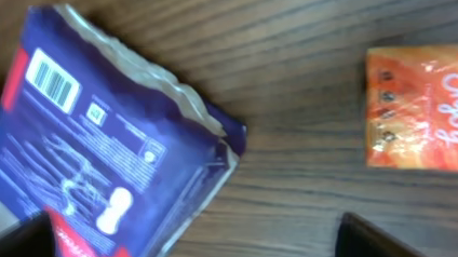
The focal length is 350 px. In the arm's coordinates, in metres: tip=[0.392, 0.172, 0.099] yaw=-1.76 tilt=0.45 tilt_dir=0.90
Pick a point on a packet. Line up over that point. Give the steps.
Packet: at (454, 94)
Spot straight below the gripper: (273, 126)
Gap right in the picture ≈ 0.073 m
Gap up in the picture ≈ 0.030 m
Picture right, in the arm's axes = (cos(yaw), sin(yaw)) = (cos(-1.76), sin(-1.76)) = (-0.188, -0.982)
Picture up, in the arm's axes = (-sin(yaw), cos(yaw)) = (0.982, -0.188)
Move = gap right × picture right + gap up × picture up = 0.073 × (-0.188, -0.982) + 0.030 × (0.982, -0.188) = (0.016, -0.077) m
Target = tip + move = (0.392, 0.172) + (0.016, -0.077) = (0.408, 0.095) m
Length of the move = √(0.016² + (-0.077)²) = 0.079 m
Lined up before moving (within 0.02 m)? 0.079 ≥ 0.02, so no
